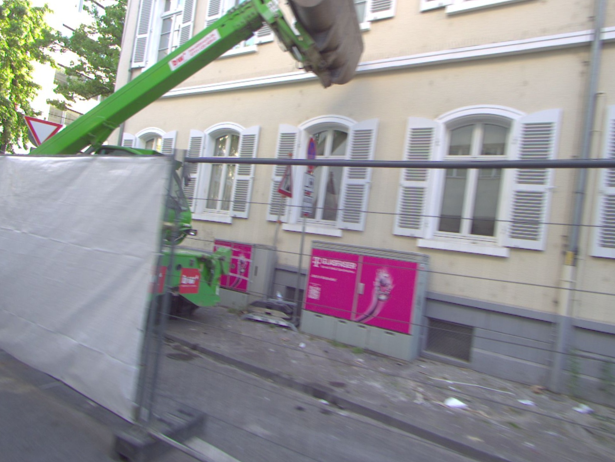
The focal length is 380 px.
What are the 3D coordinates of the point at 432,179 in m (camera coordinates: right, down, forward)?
(2.12, -0.83, 6.41)

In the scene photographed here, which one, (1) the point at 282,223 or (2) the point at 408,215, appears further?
(1) the point at 282,223

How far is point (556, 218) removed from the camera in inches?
212

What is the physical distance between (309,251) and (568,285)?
14.3 feet

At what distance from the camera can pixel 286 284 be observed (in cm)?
770

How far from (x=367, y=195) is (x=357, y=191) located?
221 mm

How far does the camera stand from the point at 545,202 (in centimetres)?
550

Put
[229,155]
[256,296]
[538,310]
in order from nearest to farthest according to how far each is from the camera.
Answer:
1. [538,310]
2. [256,296]
3. [229,155]

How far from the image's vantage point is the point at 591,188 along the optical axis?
5.21 m

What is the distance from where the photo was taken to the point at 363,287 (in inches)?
242

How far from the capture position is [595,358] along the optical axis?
194 inches

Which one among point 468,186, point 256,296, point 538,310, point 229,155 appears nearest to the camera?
point 538,310

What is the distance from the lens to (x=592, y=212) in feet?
17.0

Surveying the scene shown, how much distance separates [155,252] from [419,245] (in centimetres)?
482

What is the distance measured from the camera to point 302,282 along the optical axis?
753cm

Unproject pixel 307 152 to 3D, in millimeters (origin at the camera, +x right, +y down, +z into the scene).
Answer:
(1, -1586, 8106)

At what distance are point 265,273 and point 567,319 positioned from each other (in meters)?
5.07

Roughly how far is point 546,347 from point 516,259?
1253 millimetres

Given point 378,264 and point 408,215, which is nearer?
point 378,264

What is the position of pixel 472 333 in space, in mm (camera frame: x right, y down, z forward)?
(2573, 1540, 5843)

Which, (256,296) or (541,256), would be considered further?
(256,296)

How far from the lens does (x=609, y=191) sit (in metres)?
5.11

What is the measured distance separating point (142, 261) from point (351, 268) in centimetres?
419
